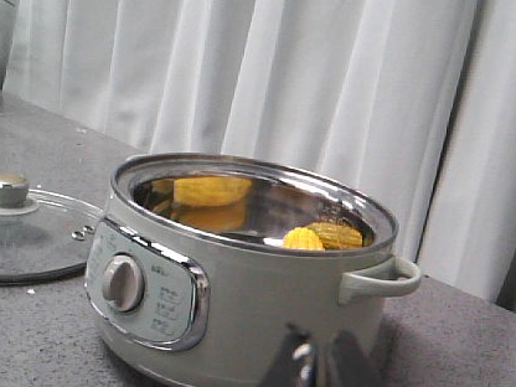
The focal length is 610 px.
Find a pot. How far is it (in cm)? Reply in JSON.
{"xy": [237, 280], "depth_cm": 40.6}
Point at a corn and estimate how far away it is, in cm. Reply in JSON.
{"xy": [323, 235], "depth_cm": 58.1}
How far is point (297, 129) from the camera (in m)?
0.923
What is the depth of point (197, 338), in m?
0.412
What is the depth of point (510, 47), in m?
0.715
